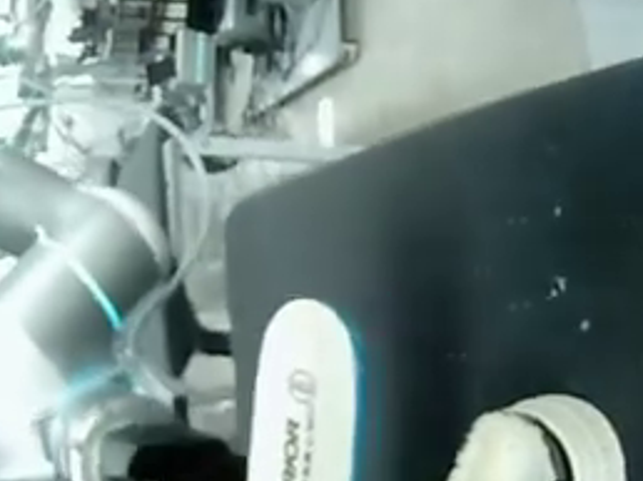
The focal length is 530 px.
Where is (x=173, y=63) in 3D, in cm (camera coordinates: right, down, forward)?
(-95.3, -115.5, 316.9)

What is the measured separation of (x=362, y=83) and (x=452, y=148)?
1544 millimetres

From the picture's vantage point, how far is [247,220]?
66.0 cm

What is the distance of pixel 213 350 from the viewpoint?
134.8 centimetres

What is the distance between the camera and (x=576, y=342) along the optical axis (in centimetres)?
23.6

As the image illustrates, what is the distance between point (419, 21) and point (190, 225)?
90.2cm

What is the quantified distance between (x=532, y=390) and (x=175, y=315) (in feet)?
3.725

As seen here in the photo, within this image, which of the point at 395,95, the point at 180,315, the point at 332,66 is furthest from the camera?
the point at 332,66

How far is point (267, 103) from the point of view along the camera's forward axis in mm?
2348

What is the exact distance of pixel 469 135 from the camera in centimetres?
30.8

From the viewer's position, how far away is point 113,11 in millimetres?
3528

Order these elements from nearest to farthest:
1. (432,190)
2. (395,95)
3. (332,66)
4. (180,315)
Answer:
(432,190)
(180,315)
(395,95)
(332,66)

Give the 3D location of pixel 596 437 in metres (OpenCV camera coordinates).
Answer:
(0.128, 0.089, 0.208)

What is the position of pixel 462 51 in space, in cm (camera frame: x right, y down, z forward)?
(37.1, -52.6, 133.8)

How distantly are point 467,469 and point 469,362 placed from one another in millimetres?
84

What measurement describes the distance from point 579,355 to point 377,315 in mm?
187

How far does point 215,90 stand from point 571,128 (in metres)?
3.188

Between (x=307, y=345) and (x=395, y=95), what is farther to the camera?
(x=395, y=95)

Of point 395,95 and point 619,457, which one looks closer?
point 619,457

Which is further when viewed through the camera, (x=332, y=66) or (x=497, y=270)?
(x=332, y=66)

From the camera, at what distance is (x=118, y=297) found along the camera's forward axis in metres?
0.385

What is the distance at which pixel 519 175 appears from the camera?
0.272m

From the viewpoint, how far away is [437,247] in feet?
1.103
